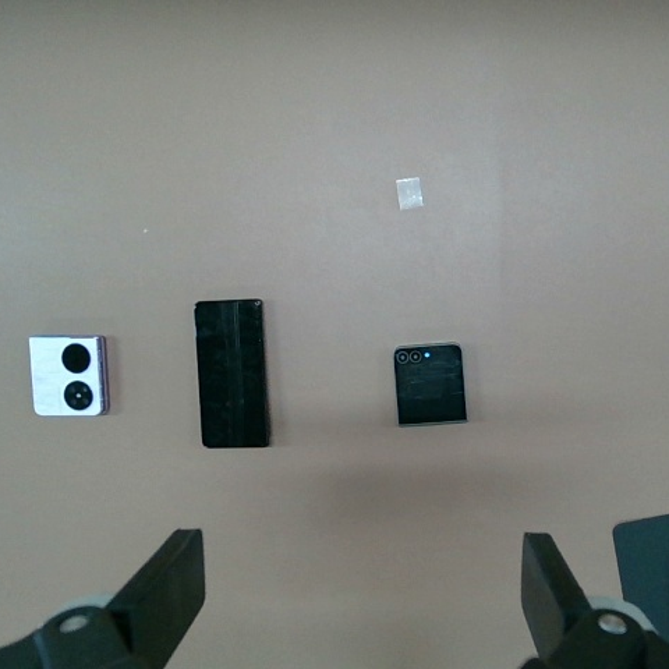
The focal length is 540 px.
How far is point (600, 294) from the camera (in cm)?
55.1
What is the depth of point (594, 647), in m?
0.097
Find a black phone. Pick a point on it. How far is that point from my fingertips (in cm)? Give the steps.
Where the fingertips would meet: pixel (364, 544), depth ≈ 16.4 cm
Black phone: pixel (429, 386), depth ≈ 56.5 cm
Forward = object depth - fingertip depth = 56.5 - 16.4 = 40.1 cm
Right of the fingertips ≈ 4.3 cm
Down from the fingertips ≈ -1.4 cm
Distance = sqrt(forward^2 + right^2 + down^2) = sqrt(40.1^2 + 4.3^2 + (-1.4)^2) = 40.4 cm
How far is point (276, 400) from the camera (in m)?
0.577
